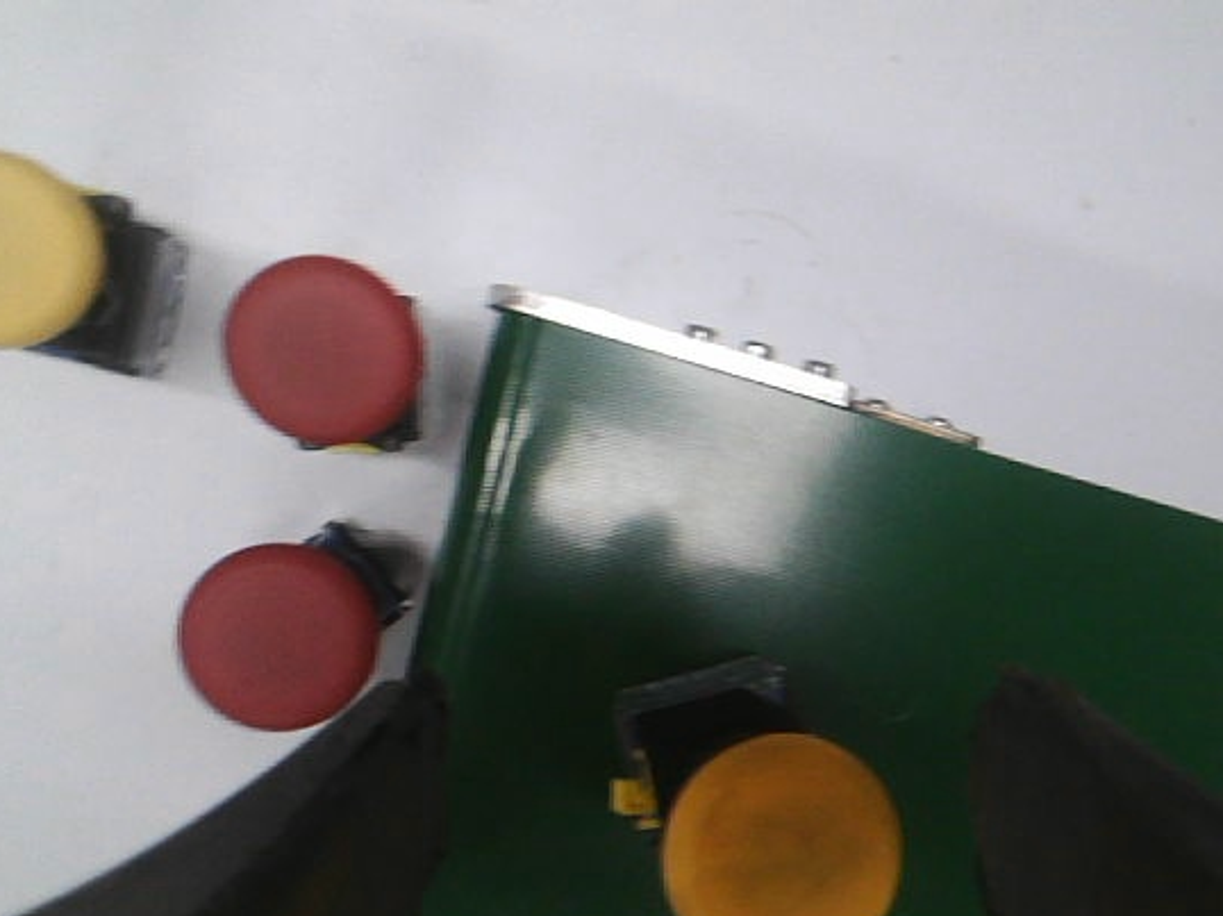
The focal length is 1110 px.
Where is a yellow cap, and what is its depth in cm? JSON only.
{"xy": [44, 237], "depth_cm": 21.4}
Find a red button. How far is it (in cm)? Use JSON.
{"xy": [276, 626], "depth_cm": 22.6}
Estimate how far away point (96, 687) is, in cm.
29.1
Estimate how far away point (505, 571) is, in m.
0.238
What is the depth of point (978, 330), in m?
0.329
